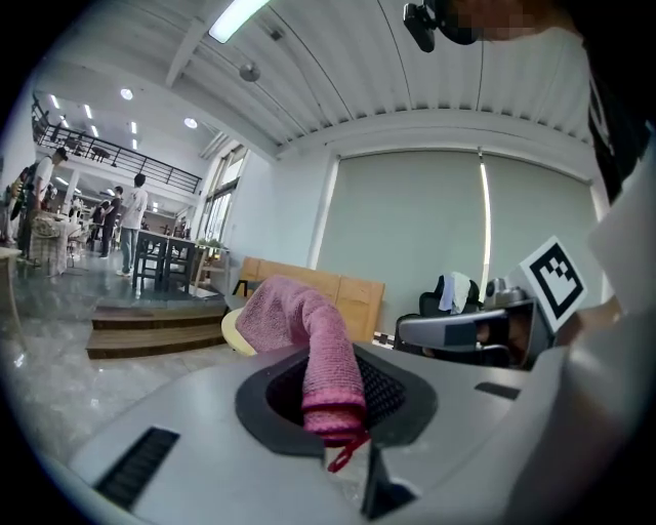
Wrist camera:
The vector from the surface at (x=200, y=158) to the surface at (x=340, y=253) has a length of 6.70 metres.
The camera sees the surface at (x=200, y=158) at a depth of 4.11 metres.
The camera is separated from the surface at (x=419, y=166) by 1.43 metres.
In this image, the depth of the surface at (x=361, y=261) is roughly 1.63 metres.
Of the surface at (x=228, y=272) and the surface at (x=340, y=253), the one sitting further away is the surface at (x=228, y=272).
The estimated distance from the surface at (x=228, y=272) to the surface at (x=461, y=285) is 2.93 metres.
